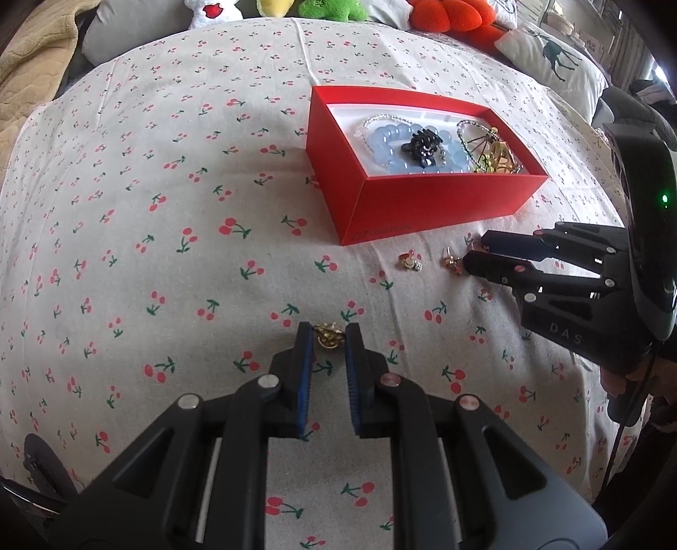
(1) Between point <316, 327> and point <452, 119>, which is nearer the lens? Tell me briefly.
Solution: Point <316, 327>.
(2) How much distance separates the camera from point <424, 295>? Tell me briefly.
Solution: Roughly 0.145 m.
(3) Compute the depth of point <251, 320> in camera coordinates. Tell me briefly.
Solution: Maybe 0.124 m.
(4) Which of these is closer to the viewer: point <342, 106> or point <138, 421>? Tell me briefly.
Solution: point <138, 421>
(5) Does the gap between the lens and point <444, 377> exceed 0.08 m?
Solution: Yes.
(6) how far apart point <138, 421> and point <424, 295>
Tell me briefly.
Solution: About 0.176 m, straight-line.
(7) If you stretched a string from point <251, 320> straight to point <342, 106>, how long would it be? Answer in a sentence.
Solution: They're about 0.147 m apart.
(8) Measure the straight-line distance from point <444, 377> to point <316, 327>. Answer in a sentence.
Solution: It's about 0.075 m.
